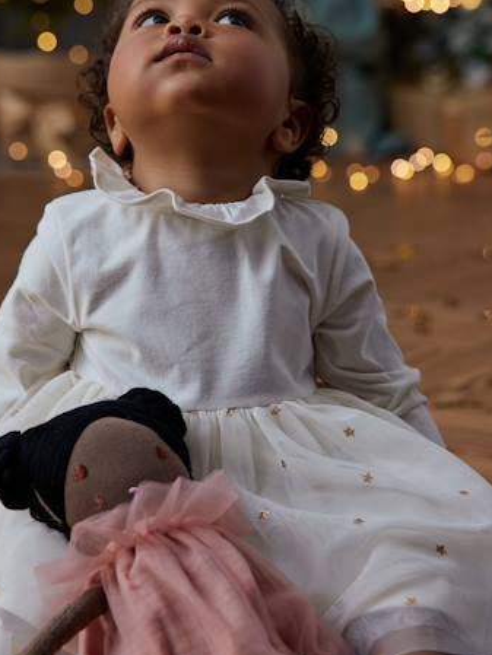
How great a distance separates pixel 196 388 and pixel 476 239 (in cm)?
215

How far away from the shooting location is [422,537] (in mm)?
974

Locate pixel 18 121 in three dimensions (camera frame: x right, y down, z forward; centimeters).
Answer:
(-70, -64, 488)

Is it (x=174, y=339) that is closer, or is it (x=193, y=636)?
(x=193, y=636)

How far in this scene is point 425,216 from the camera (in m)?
3.47

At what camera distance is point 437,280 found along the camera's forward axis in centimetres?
266

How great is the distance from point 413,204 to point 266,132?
2.61 m

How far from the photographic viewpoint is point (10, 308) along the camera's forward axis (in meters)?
1.09

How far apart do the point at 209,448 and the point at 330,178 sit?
3204 mm

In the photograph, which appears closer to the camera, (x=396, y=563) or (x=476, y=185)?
(x=396, y=563)

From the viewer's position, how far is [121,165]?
116cm

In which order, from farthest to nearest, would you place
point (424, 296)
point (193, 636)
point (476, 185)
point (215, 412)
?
point (476, 185)
point (424, 296)
point (215, 412)
point (193, 636)

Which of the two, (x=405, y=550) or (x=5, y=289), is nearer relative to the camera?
(x=405, y=550)

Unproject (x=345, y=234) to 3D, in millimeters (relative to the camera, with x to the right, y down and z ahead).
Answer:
(71, -67, 1130)

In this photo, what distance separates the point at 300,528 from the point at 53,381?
0.21 metres

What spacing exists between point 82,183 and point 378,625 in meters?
3.33

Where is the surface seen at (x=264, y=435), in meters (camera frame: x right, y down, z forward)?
(0.01, 0.07, 1.02)

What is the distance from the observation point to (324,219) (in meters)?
1.12

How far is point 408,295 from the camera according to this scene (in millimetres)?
2512

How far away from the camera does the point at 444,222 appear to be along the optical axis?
133 inches

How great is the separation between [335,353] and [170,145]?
190 millimetres

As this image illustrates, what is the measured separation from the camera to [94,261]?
1.06 m

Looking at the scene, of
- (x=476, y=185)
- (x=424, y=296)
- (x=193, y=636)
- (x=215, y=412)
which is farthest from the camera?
(x=476, y=185)
